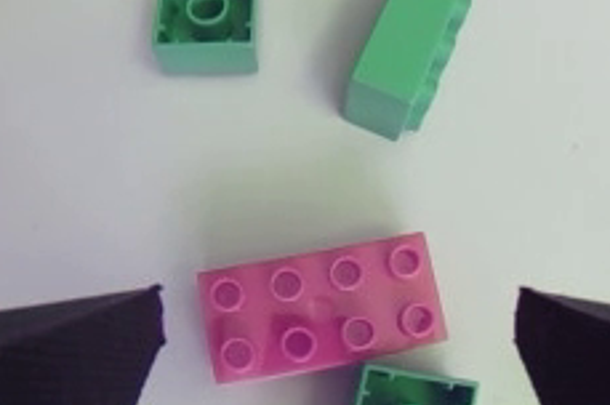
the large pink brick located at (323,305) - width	3.1 cm.
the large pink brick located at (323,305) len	6.3 cm.
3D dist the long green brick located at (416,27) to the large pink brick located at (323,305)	8.2 cm.
